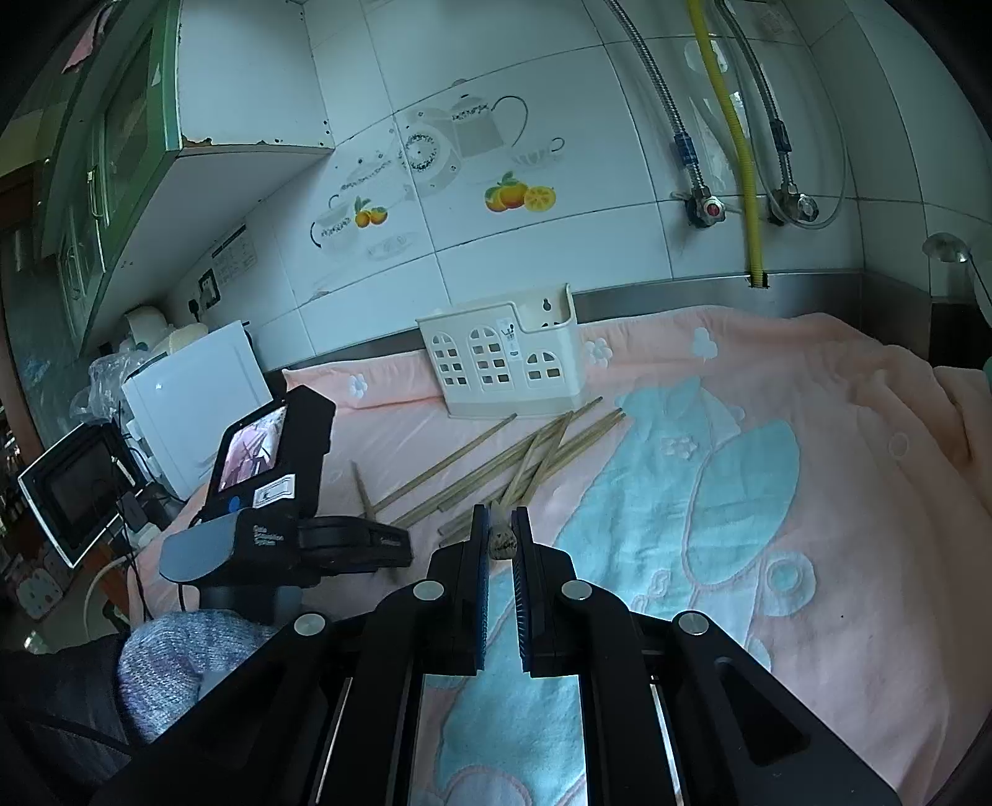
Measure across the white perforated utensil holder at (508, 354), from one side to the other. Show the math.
True span ≈ 14.0 cm
Edges: (492, 297), (515, 412)
Apparent span = sqrt((515 - 492)^2 + (412 - 297)^2) = 117 px
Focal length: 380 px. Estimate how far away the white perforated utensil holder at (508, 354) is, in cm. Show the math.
Depth = focal length * true span / apparent span = 380 * 14.0 / 117 = 45.5 cm
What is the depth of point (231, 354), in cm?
60.7
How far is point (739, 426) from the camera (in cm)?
31.7
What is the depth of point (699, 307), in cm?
42.8
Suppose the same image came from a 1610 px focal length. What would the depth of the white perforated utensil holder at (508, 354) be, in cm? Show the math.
Depth = focal length * true span / apparent span = 1610 * 14.0 / 117 = 192.6 cm
